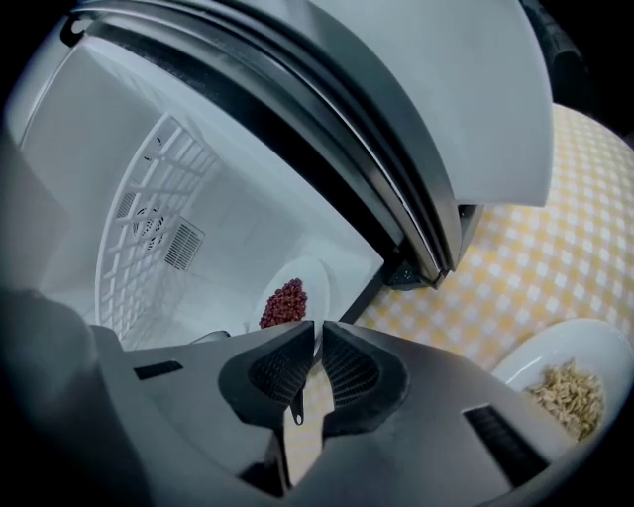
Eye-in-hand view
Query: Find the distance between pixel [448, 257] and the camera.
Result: about 8.0 centimetres
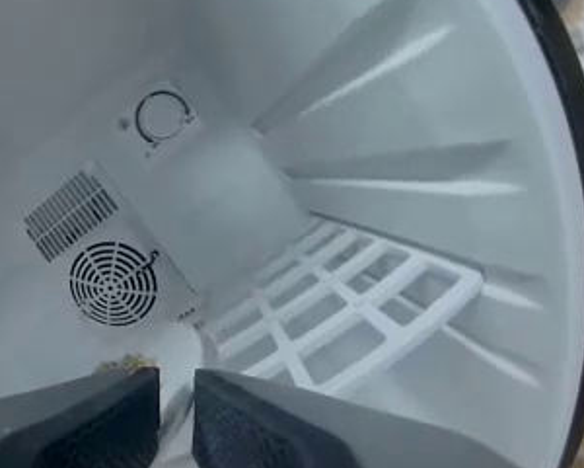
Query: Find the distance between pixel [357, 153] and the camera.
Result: about 13.5 centimetres
